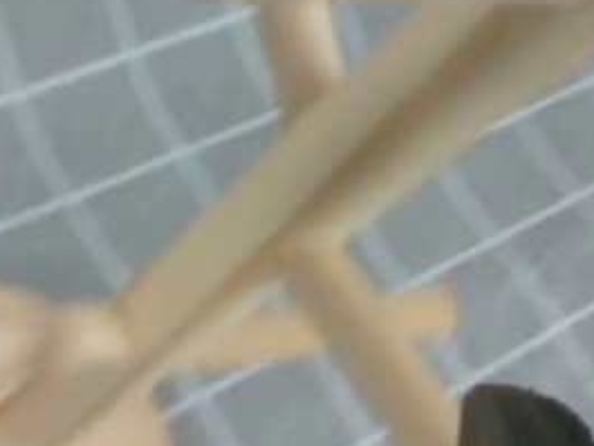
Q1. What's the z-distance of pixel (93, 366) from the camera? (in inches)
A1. Approx. 11.6 in.

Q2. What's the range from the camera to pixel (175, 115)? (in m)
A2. Approx. 0.466 m.

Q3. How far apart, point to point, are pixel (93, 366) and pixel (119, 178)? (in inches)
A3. Approx. 6.3 in.

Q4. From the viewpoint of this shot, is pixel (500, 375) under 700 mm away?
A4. Yes.

